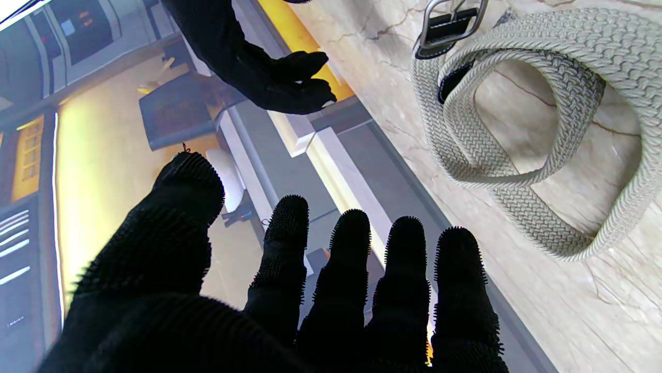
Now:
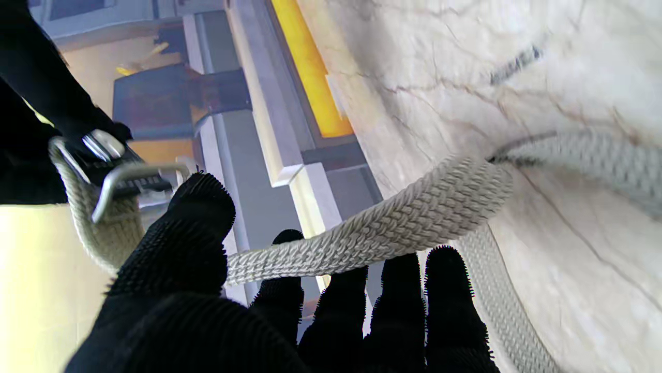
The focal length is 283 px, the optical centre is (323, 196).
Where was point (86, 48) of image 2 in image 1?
[109, 79]
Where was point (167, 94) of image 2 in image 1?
[185, 101]
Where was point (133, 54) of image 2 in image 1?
[148, 74]
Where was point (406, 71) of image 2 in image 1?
[381, 15]
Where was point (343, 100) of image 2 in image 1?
[338, 66]
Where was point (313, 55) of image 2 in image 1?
[303, 33]
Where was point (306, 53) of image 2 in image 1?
[296, 34]
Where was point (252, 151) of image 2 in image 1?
[268, 131]
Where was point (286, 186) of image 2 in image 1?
[304, 154]
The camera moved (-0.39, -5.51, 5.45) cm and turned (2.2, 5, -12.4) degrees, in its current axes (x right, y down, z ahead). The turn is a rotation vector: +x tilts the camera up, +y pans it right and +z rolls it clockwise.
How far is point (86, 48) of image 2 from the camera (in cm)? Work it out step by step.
Match in image 1: (109, 79)
Lens distortion: small
With the camera's turn undone = (109, 79) rotated by (-2.2, -5, 12.4) degrees = (104, 36)
Parallax in x = 104 - 86 = 18 px
Pixels from centre = 104 - 323 = -219 px
Depth = (focal length × move right - pixels from centre × move ahead) / parallax = (283 × (-0.39) - (-219) × 5.45) / 18 = (-110.37 - (-1193.55)) / 18 = 1083.18 / 18 = 60.2 cm
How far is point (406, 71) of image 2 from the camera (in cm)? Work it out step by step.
Match in image 1: (381, 15)
Lens distortion: small
With the camera's turn undone = (381, 15) rotated by (-2.2, -5, 12.4) degrees = (389, 46)
Parallax in y = 46 - 71 = -25 px
Pixels from centre = 46 - 196 = -150 px
Depth = (focal length × move down - pixels from centre × move ahead) / parallax = (283 × (-5.51) - (-150) × 5.45) / (-25) = (-1559.33 - (-817.5)) / (-25) = -741.83 / (-25) = 29.7 cm
